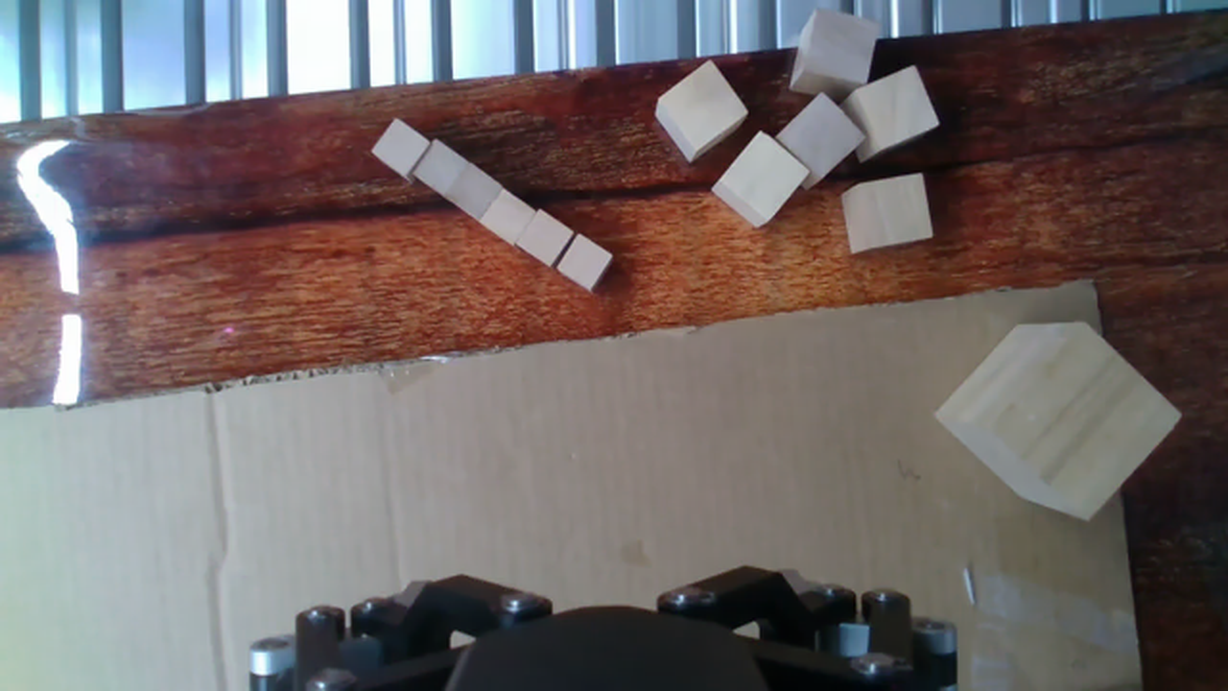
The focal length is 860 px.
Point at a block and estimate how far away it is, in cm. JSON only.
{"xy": [1060, 415], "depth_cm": 37.1}
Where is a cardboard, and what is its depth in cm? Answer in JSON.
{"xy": [590, 471], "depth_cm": 41.7}
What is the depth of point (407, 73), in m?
0.423
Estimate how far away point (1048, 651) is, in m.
0.427
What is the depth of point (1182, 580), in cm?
43.0
